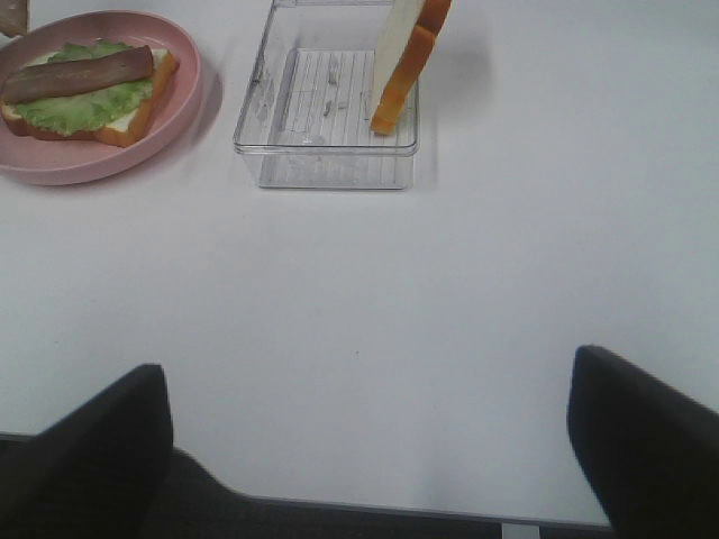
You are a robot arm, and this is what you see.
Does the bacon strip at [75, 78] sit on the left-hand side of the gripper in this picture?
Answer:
yep
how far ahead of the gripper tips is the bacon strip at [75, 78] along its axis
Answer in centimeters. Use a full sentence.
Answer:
Projected onto the approach axis, the distance from the fingertips to the bacon strip at [75, 78] comes to 38.0 centimeters.
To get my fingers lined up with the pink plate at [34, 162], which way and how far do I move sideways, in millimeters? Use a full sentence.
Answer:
For the fingers to line up with the pink plate at [34, 162], the hand should shift 253 millimeters left.
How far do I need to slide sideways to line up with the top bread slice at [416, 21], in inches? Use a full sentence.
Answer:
In the left-right direction, the top bread slice at [416, 21] is displaced from the claw by 1.7 inches right.
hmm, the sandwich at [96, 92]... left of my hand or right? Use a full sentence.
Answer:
Aligning the TCP with the sandwich at [96, 92] requires a shift to the left.
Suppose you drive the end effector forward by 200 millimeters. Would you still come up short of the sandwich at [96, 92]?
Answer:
yep
